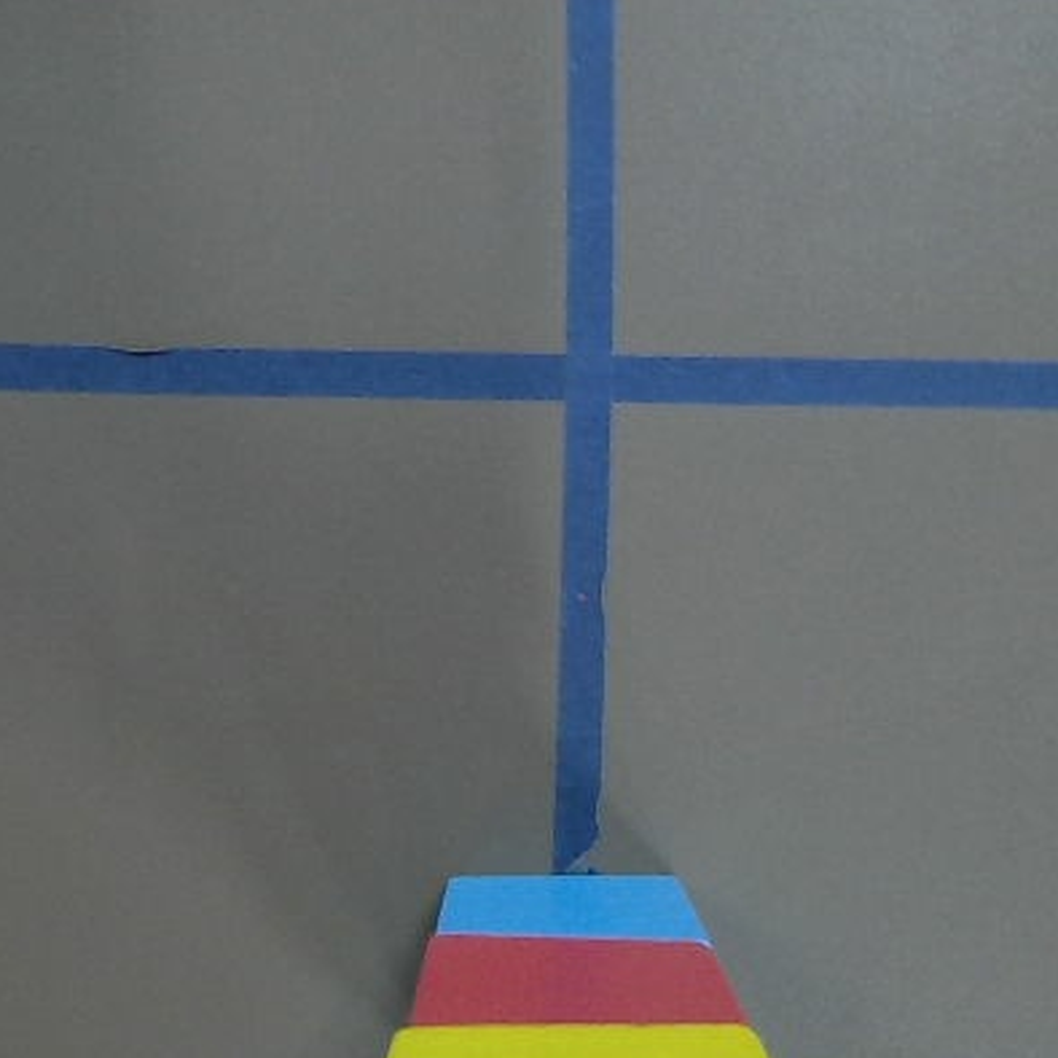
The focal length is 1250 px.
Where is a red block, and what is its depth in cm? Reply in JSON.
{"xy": [476, 978], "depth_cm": 20.0}
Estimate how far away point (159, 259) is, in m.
0.267
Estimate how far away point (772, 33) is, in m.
0.262
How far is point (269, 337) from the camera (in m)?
0.268
